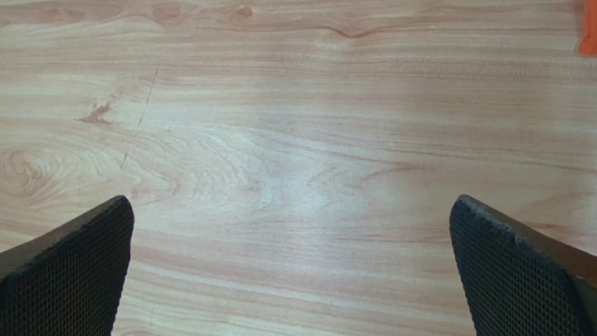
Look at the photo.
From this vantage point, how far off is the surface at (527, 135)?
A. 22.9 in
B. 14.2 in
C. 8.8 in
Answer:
C. 8.8 in
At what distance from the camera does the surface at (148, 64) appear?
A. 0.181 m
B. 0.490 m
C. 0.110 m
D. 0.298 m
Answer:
D. 0.298 m
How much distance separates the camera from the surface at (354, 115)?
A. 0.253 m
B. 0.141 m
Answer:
A. 0.253 m
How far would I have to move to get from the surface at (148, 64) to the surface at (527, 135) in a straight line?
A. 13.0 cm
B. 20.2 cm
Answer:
B. 20.2 cm
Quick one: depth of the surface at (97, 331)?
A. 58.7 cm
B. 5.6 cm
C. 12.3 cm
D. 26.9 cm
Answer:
C. 12.3 cm
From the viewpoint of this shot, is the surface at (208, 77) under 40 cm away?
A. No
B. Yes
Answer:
B. Yes
